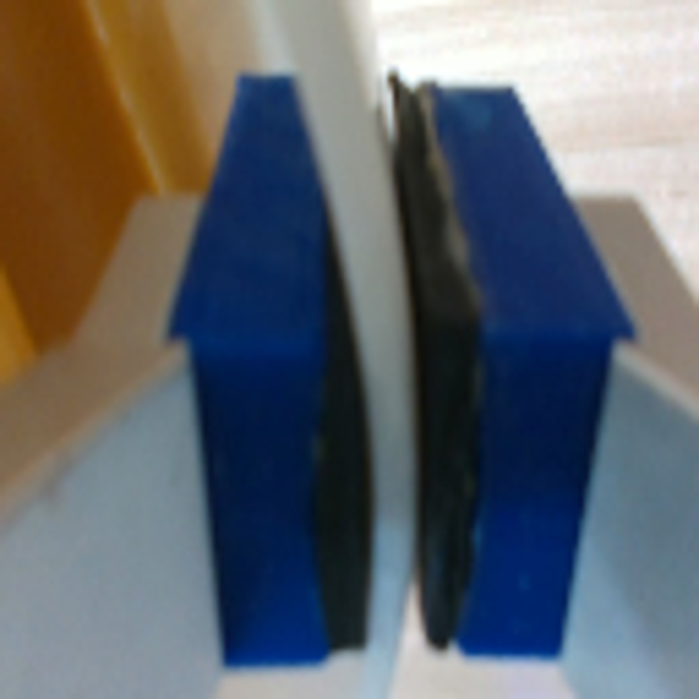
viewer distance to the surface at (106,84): 17.1 centimetres
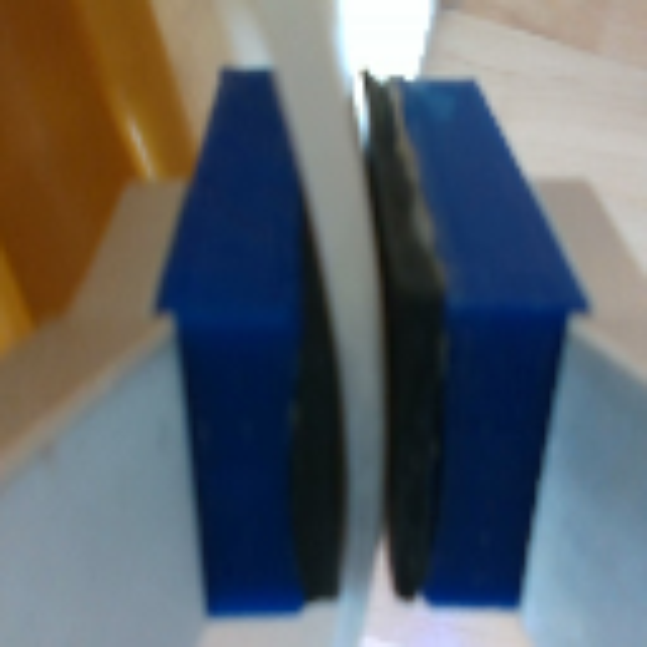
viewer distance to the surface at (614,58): 22.3 centimetres
